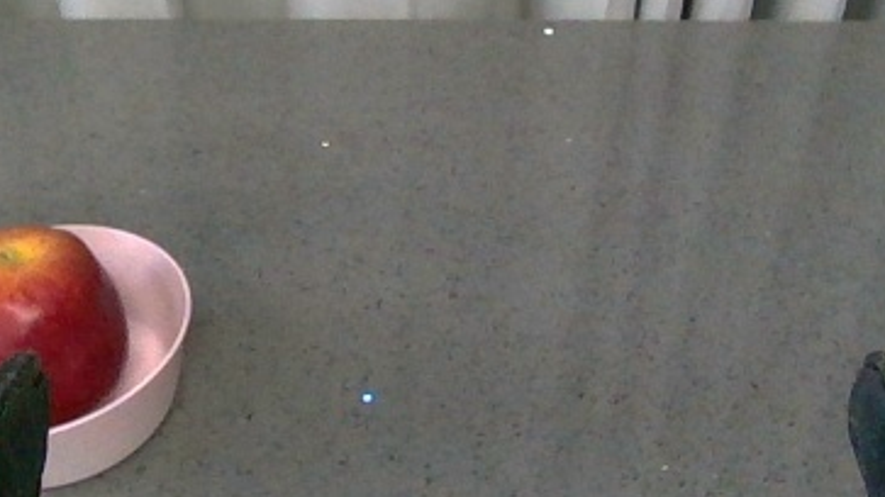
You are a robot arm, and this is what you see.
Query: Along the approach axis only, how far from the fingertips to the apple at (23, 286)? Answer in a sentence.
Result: In the gripper's forward direction, the gap from the tips to the apple at (23, 286) measures 8.2 inches.
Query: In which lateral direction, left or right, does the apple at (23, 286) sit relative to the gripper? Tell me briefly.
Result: The apple at (23, 286) is positioned to the gripper's left.
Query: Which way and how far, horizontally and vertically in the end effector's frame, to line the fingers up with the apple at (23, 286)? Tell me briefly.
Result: Go 5.3 inches left and 5.8 inches down.
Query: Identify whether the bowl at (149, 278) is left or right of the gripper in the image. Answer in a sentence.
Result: To line up with the bowl at (149, 278), the gripper must shift left.
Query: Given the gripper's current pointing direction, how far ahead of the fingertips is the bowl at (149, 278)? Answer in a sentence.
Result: The fingertips would come level with the bowl at (149, 278) after a forward move of 10.3 inches.
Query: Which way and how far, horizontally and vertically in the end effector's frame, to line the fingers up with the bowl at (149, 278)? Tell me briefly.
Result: Shift 4.1 inches left and 7.2 inches down.
